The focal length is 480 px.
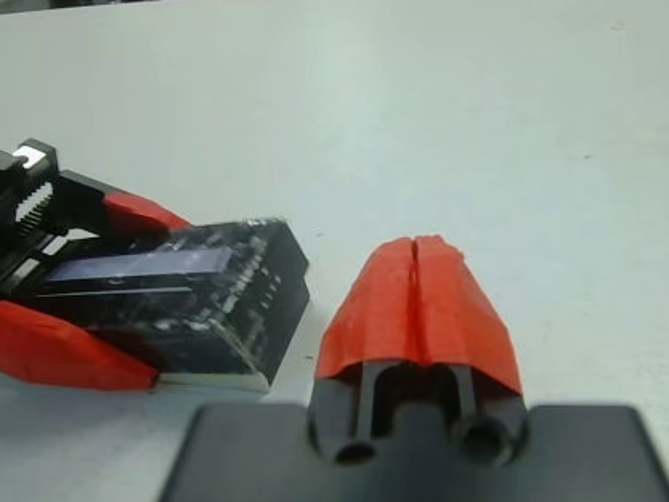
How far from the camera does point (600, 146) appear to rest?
243mm

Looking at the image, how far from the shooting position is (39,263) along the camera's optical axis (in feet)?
0.662

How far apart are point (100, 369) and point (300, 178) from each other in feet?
0.482

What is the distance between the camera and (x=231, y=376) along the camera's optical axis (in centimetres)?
16.9

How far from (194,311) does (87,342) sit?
40mm

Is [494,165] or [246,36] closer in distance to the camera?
[494,165]

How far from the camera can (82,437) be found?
171 millimetres

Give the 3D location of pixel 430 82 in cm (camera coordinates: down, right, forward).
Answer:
(-12.2, 7.1, 35.4)

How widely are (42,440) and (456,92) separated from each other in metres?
0.298

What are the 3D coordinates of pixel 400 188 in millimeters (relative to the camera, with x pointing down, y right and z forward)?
(-32, 34, 250)

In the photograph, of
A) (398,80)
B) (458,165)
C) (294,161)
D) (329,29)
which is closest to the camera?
(458,165)

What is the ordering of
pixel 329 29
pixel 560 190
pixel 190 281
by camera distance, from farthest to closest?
pixel 329 29
pixel 560 190
pixel 190 281

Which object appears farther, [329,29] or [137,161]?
[329,29]

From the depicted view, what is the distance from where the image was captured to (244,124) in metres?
0.354

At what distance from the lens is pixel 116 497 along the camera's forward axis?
0.489 ft

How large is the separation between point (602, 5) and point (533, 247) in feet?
1.158

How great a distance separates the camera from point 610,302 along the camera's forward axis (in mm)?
162

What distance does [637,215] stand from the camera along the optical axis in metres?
0.194

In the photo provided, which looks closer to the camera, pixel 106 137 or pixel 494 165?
pixel 494 165

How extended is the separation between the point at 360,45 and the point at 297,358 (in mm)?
350

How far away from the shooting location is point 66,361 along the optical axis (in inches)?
6.62

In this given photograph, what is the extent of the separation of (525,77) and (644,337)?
238 millimetres

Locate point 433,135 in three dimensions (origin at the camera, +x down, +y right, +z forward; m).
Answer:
(-0.069, 0.060, 0.288)
